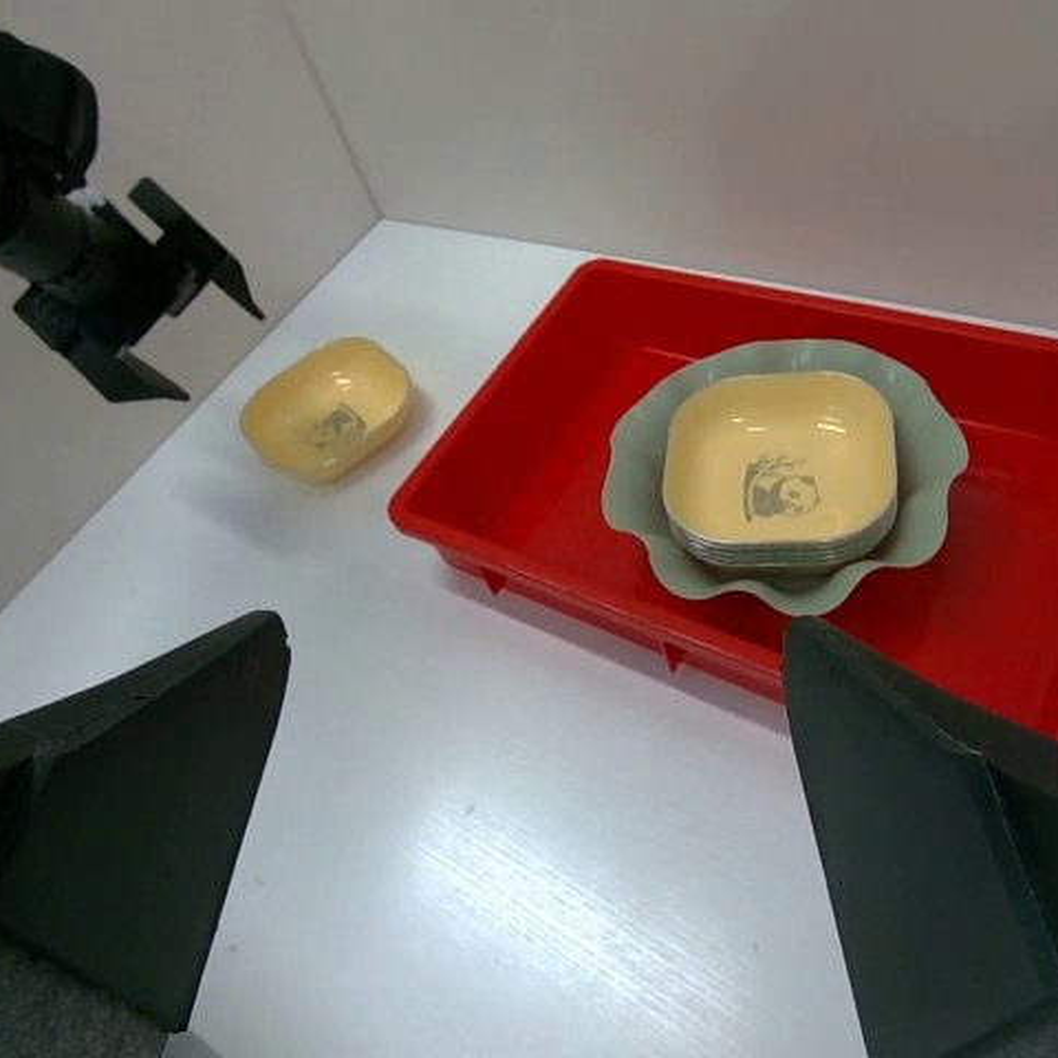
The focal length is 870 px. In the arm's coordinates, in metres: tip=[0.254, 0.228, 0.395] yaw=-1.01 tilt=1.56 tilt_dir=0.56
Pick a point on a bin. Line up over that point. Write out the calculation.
Bin: pixel (567, 598)
Where the gripper would land: (750, 1022)
Offset right in the picture ~ -0.075 m
Offset up in the picture ~ 0.222 m
Picture right, in the arm's axes = (cos(yaw), sin(yaw)) = (cos(-1.01), sin(-1.01)) = (0.532, -0.847)
Picture up, in the arm's axes = (-sin(yaw), cos(yaw)) = (0.847, 0.532)
Move = offset right * picture right + offset up * picture up = -0.075 * (0.532, -0.847) + 0.222 * (0.847, 0.532) = (0.148, 0.182) m
Goal = tip + move = (0.254, 0.228) + (0.148, 0.182) = (0.402, 0.410) m
Distance to move = sqrt(0.148**2 + 0.182**2) = 0.235 m
Already lined up (within 0.02 m)? 0.235 >= 0.02, so no
